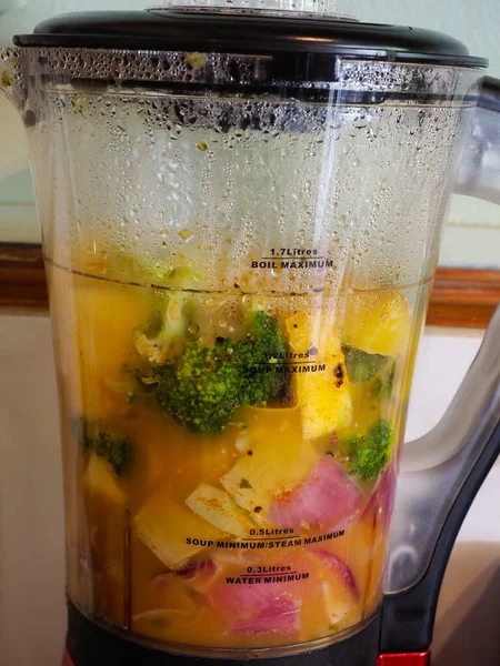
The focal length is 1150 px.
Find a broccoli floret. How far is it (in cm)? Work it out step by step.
Location: (222, 376)
Edges: (166, 410), (285, 340)
Apparent span = √((285 - 166)² + (410 - 340)²) = 138 px
Actual span ≈ 5.1 cm
Distance = focal length · actual span / apparent span = 1150 · 5.1 / 138 = 42.5 cm
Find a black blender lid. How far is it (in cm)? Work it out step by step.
Location: (248, 37)
Edges: (15, 37), (485, 60)
Apparent span = √((485 - 15)² + (60 - 37)²) = 471 px
Actual span ≈ 16.4 cm
Distance = focal length · actual span / apparent span = 1150 · 16.4 / 471 = 40.0 cm
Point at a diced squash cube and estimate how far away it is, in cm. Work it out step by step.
Location: (321, 381)
Edges: (305, 313), (330, 434)
Apparent span = √((330 - 305)² + (434 - 313)²) = 124 px
Actual span ≈ 4.7 cm
Distance = focal length · actual span / apparent span = 1150 · 4.7 / 124 = 43.6 cm
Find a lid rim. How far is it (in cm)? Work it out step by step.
Location: (237, 50)
Edges: (13, 40), (487, 60)
Apparent span = √((487 - 13)² + (60 - 40)²) = 474 px
Actual span ≈ 16.8 cm
Distance = focal length · actual span / apparent span = 1150 · 16.8 / 474 = 40.8 cm
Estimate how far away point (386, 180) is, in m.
0.434
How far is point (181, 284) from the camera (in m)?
0.427
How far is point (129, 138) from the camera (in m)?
0.425
